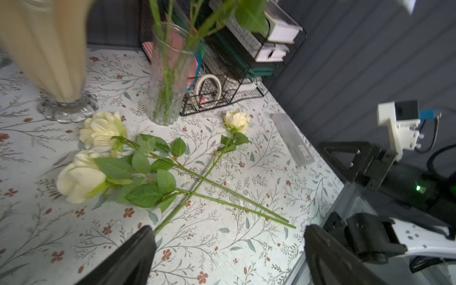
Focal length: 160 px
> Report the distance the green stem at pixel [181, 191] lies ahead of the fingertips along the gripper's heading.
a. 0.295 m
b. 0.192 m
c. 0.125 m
b. 0.192 m
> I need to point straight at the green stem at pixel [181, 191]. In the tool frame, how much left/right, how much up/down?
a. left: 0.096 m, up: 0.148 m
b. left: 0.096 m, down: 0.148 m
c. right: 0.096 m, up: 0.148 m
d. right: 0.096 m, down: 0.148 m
b. left: 0.096 m, down: 0.148 m
